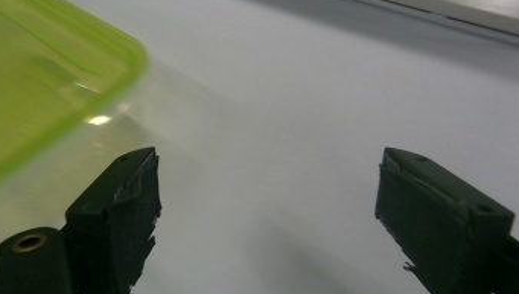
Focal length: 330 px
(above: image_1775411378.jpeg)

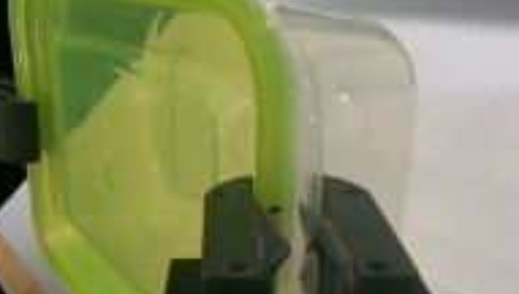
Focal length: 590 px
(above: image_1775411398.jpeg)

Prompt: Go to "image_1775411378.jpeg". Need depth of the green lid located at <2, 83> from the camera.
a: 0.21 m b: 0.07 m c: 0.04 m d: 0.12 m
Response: a

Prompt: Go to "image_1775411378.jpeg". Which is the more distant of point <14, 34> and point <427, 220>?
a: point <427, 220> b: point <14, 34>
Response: b

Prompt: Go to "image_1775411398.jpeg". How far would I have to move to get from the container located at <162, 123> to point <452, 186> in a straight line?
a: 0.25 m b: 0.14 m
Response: b

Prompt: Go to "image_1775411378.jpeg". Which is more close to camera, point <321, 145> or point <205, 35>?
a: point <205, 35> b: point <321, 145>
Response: b

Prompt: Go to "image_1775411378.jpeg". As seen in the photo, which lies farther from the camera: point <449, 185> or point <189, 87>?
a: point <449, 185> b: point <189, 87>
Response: b

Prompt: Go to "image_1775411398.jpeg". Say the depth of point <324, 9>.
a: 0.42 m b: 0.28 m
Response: a

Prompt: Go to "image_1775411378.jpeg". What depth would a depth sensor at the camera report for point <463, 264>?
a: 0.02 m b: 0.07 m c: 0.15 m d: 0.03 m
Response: b

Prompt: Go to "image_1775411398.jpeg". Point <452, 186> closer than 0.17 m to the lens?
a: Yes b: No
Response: b

